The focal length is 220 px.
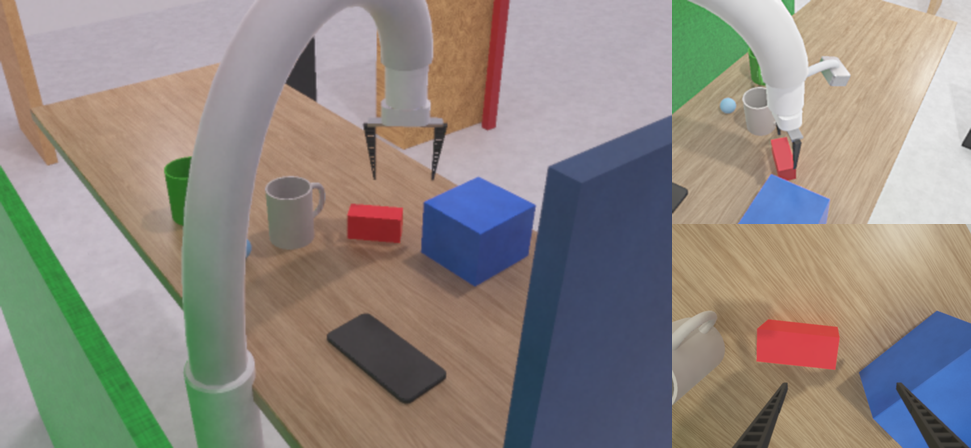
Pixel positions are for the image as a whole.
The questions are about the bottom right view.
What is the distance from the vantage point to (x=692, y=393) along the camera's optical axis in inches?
11.96

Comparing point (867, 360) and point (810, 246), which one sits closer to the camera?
point (810, 246)

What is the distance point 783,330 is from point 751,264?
0.089 m

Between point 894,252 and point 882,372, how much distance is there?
13.6 cm

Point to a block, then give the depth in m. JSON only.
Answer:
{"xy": [797, 344], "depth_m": 0.230}

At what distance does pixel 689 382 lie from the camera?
8.39 inches

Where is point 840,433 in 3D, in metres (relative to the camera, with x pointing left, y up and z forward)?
(-0.028, -0.145, 0.318)

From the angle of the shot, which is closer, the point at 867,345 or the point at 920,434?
the point at 920,434

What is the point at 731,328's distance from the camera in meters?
0.275

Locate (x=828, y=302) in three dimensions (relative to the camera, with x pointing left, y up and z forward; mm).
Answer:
(-9, 41, 261)

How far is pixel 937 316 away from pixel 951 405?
106 mm

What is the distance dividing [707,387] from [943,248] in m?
0.344

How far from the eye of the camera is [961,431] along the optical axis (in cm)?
19.8

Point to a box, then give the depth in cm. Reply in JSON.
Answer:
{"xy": [938, 380], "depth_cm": 18.3}

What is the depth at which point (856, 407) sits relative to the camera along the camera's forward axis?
0.997 ft

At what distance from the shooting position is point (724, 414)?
0.313 m

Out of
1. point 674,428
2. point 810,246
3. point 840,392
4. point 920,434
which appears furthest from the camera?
point 674,428

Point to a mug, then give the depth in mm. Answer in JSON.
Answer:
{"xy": [687, 355], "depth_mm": 211}

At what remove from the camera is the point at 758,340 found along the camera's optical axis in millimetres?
230

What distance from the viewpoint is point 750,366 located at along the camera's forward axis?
28.9cm
